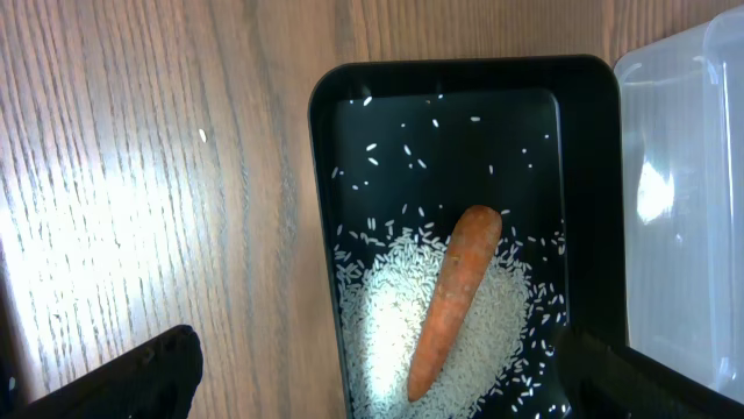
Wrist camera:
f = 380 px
The gripper lines up with the black tray at pixel (543, 100) by moving to the right.
Compared with the jaws, the carrot is further to the right in the image.
Looking at the image, the carrot is positioned relative to the black tray at pixel (543, 100) in this vertical direction: down.
